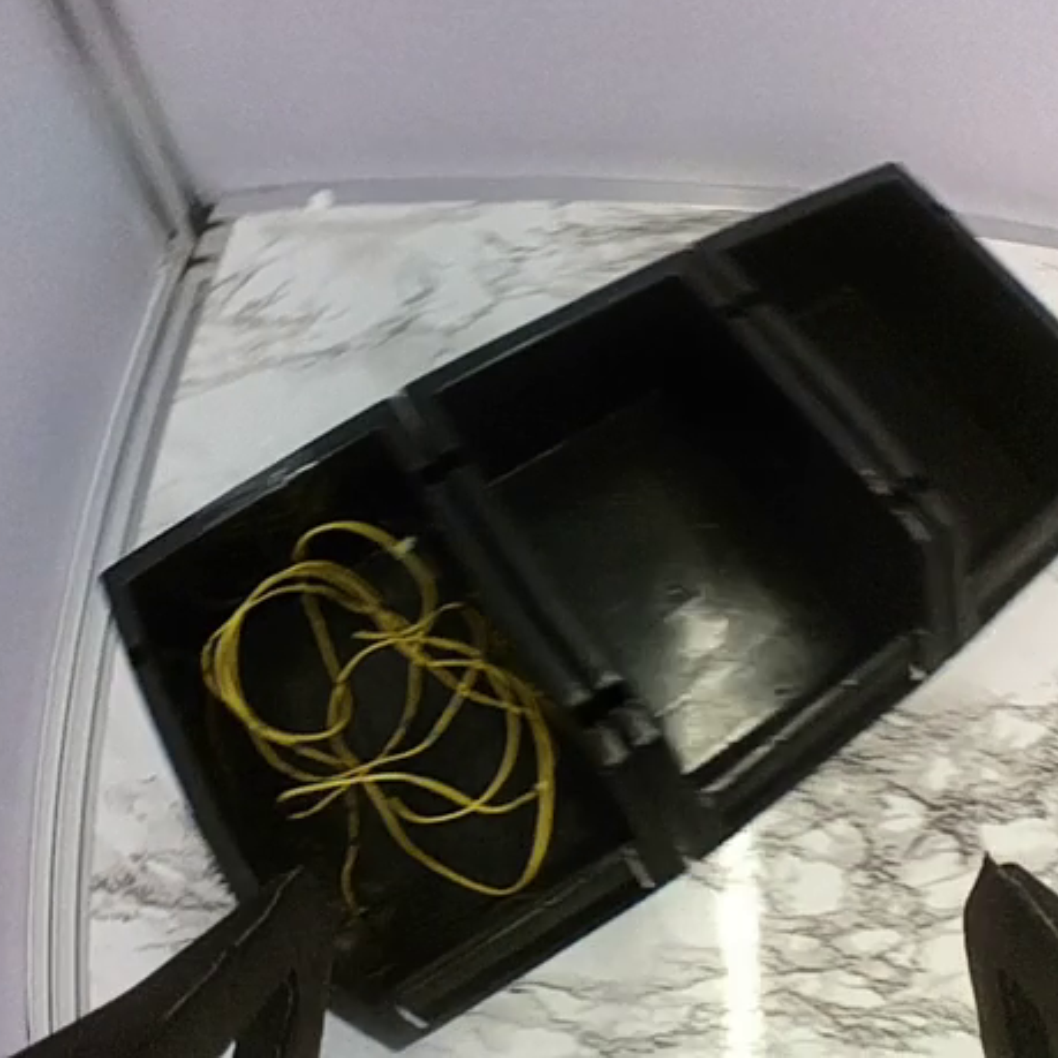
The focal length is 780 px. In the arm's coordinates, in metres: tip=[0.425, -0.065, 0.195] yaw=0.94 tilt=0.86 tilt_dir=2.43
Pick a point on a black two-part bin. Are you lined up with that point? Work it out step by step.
Black two-part bin: pixel (736, 492)
Spot straight below the gripper: (614, 884)
Offset right in the image ≈ 0.054 m
Offset up in the image ≈ 0.156 m
Image right, in the arm's axes = (cos(yaw), sin(yaw)) = (cos(0.94), sin(0.94)) = (0.590, 0.808)
Image up, in the arm's axes = (-sin(yaw), cos(yaw)) = (-0.808, 0.590)
Move = offset right · image right + offset up · image up = 0.054 · (0.590, 0.808) + 0.156 · (-0.808, 0.590) = (-0.094, 0.136) m
Goal = tip + move = (0.425, -0.065) + (-0.094, 0.136) = (0.331, 0.071) m
Length of the move = √((-0.094)² + 0.136²) = 0.165 m
Lined up (within 0.02 m)? 0.165 ≥ 0.02, so no
